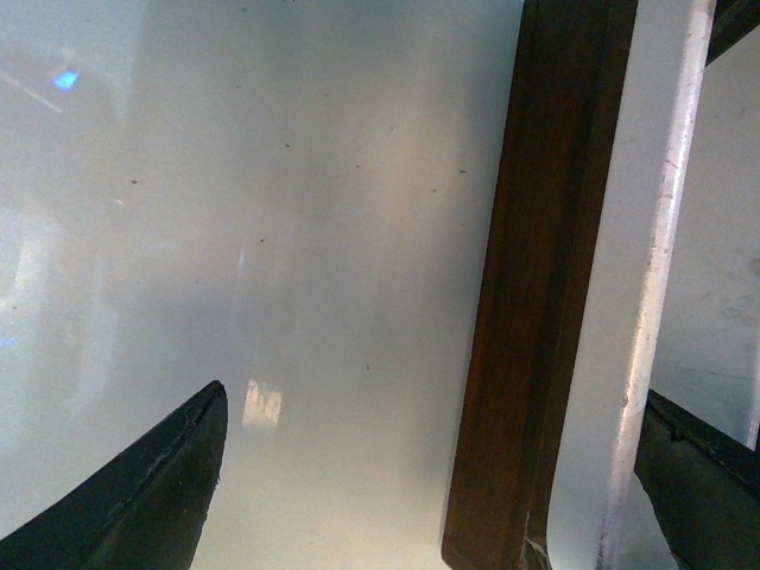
The handle — how much sideways and how much up or down to line up in centimeters?
=> Just 3.7 centimetres to the right and 2.6 centimetres up.
